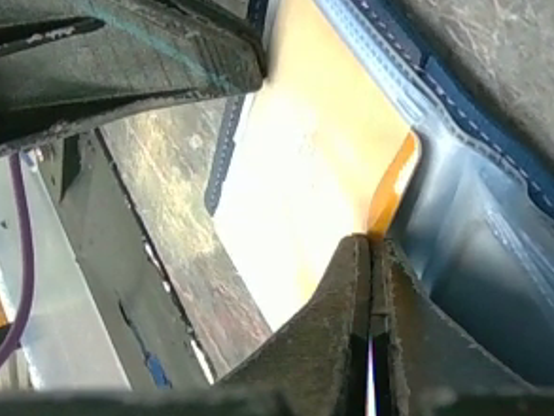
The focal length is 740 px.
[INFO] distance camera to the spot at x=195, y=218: 261 mm
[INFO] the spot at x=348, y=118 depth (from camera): 150 mm
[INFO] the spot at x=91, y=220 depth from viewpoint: 380 mm
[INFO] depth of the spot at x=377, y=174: 145 mm
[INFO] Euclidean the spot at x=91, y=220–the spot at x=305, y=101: 237 mm
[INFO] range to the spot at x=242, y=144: 204 mm
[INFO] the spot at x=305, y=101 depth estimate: 165 mm
